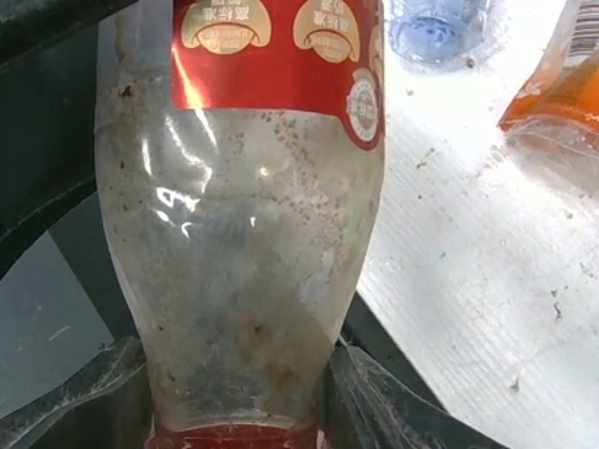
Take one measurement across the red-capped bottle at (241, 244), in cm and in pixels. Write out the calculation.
Actual span ≈ 5.1 cm
Opposite edges: (108, 244), (368, 244)
Apparent span = 368 - 108 = 260 px
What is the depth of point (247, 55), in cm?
10.9
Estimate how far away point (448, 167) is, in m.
0.340
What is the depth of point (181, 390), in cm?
11.8
